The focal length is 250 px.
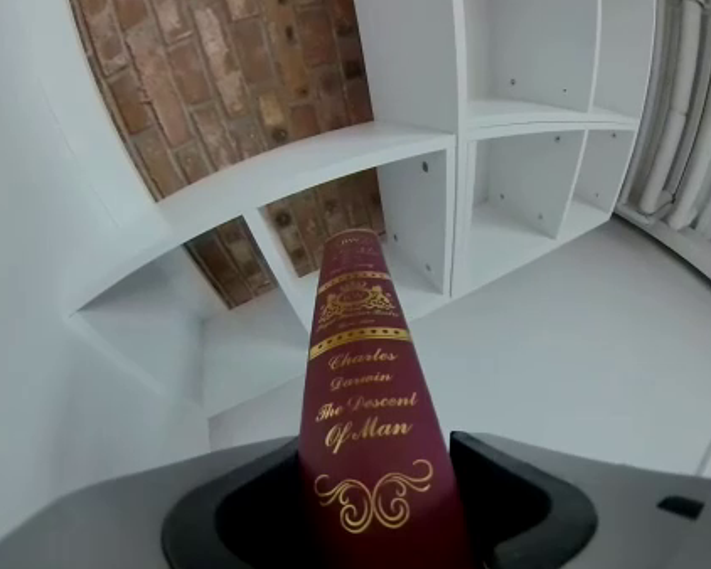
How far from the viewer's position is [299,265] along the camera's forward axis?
657mm

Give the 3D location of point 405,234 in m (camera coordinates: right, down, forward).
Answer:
(0.096, -0.099, 0.493)

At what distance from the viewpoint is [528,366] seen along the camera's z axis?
62.0 cm

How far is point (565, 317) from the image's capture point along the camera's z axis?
27.54 inches

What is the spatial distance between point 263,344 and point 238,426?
44.1 centimetres

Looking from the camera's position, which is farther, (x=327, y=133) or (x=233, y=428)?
(x=233, y=428)

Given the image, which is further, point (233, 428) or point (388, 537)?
point (233, 428)

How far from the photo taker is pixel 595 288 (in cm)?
75.0

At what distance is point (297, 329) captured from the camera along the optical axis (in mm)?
462

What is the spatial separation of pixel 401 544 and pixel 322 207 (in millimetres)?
606

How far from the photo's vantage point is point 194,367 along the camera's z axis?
1.375 feet

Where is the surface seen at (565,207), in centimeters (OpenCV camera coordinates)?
(44.2, -17.8, 43.9)

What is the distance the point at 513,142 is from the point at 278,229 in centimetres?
58.0

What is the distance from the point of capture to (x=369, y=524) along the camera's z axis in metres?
0.06

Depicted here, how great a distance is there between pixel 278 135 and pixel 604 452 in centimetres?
105.8

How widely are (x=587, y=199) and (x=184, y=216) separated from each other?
3.169 feet

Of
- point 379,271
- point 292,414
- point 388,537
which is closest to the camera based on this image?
point 388,537

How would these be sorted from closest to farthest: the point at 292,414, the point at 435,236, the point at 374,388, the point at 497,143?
the point at 374,388, the point at 435,236, the point at 497,143, the point at 292,414

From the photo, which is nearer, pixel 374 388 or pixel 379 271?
pixel 374 388

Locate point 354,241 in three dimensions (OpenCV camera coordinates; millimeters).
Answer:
(-1, -27, 161)

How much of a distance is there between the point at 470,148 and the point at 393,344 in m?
0.30

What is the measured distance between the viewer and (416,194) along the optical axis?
38.9 cm

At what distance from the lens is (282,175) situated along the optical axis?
0.26m
